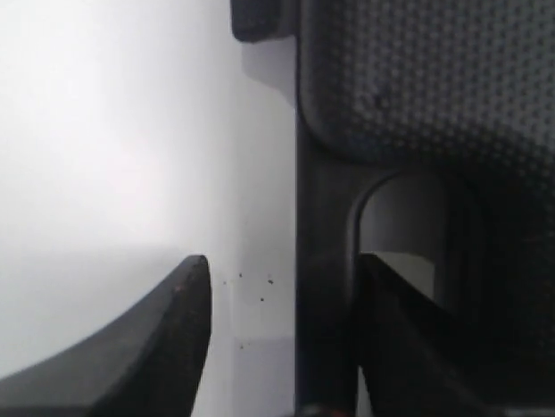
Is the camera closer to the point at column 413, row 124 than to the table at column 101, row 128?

Yes

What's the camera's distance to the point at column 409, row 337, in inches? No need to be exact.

3 in

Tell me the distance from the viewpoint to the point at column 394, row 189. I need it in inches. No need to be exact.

5 in

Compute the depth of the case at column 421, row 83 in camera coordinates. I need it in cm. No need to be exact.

7 cm

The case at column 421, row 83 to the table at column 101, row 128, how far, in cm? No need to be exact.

10 cm

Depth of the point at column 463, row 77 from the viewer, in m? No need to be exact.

0.07 m

